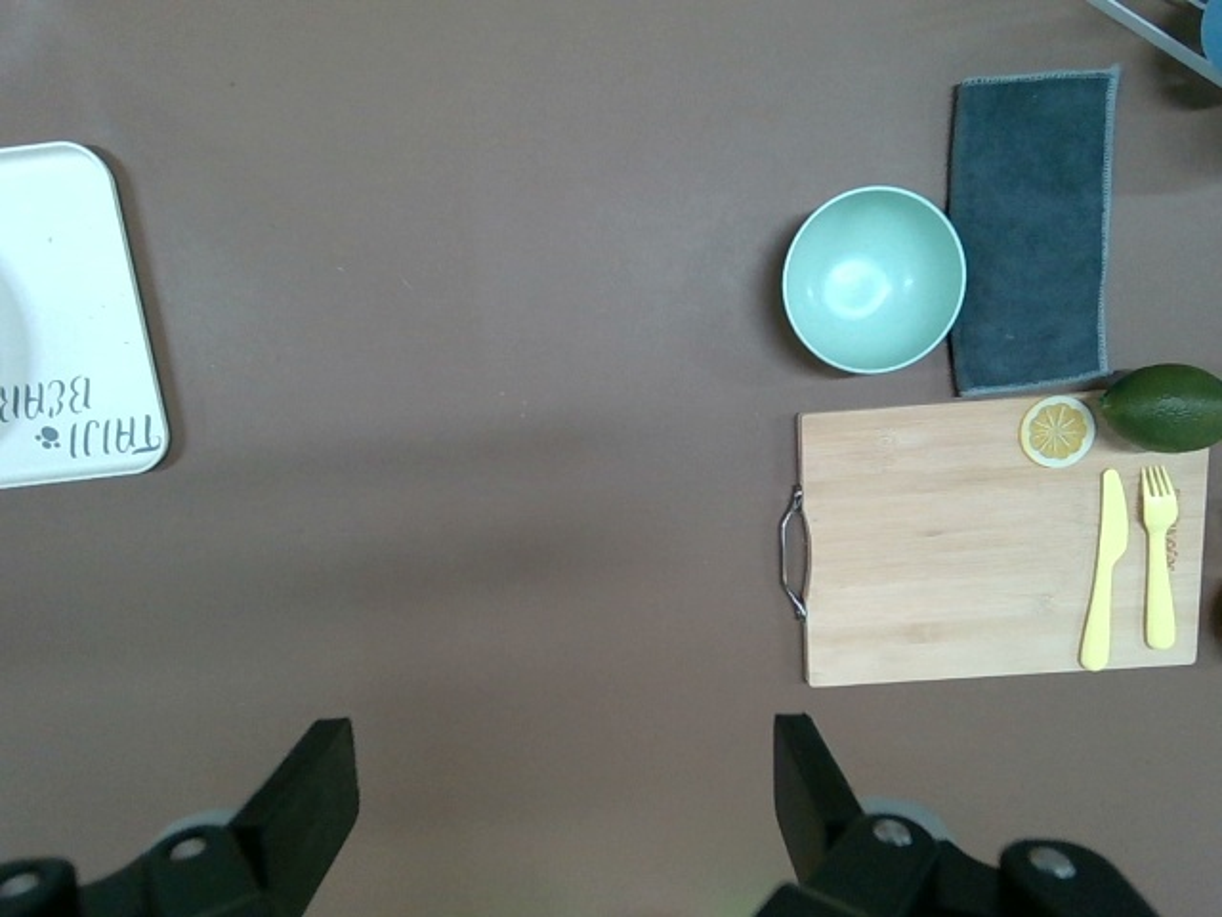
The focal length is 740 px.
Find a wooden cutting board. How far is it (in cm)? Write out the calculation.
Location: (951, 545)
Edge pixels: (997, 399), (1013, 673)
Size in pixels = sqrt((1013 - 997)^2 + (673 - 399)^2) = 274 px
Physical size: about 23.6 cm
Distance = focal length * physical size / size in pixels = 740 * 23.6 / 274 = 63.7 cm
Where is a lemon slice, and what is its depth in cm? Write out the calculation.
Location: (1058, 425)
Edge pixels: (1020, 431), (1095, 431)
Size in pixels = 1095 - 1020 = 75 px
Physical size: about 5.9 cm
Distance = focal length * physical size / size in pixels = 740 * 5.9 / 75 = 58.2 cm
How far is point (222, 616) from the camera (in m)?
0.639
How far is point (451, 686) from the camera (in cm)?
64.7
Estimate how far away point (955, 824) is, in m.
0.659
